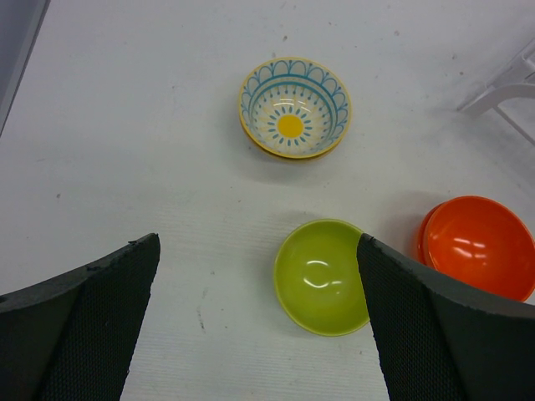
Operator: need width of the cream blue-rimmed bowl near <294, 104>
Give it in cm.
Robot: ~12 centimetres.
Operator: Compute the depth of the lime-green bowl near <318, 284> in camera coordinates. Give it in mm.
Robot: ~350 millimetres.
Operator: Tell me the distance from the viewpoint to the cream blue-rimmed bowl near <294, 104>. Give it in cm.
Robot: ~39 centimetres.
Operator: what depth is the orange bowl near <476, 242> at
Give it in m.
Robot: ~0.37 metres.
